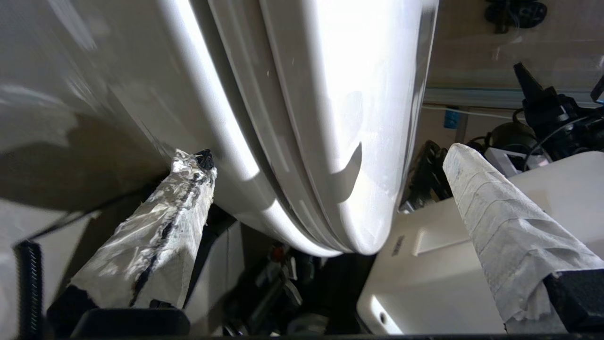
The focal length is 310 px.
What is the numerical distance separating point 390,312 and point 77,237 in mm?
455

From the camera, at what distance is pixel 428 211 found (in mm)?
457

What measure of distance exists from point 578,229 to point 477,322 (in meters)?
0.130

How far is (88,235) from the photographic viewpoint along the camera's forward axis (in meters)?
0.468

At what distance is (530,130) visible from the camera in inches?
23.27

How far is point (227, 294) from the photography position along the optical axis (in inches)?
16.90

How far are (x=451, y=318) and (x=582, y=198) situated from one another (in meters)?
0.167

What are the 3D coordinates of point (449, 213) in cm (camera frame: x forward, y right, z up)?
(42.0, 20.1, -5.4)

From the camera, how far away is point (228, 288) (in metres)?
0.429

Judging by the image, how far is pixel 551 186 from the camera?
0.310 metres

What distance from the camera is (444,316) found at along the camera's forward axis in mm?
322

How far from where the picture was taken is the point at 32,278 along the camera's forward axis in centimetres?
41.6

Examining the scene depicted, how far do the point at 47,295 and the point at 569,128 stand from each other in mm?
886

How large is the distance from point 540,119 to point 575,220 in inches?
15.47

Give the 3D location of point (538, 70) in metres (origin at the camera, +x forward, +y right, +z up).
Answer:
(1.520, 1.174, 0.515)

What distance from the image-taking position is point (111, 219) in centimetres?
49.5

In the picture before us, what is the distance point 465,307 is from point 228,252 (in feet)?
0.935

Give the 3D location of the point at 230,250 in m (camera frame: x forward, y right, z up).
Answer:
(0.416, -0.099, -0.103)
